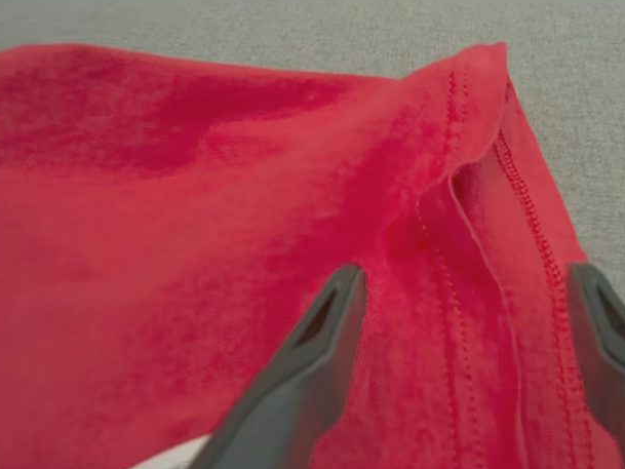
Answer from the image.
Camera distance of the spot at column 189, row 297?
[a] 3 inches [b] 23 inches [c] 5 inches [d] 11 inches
c

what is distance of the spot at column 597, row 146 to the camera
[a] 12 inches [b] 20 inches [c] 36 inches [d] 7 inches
d

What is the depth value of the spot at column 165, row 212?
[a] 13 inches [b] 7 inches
b

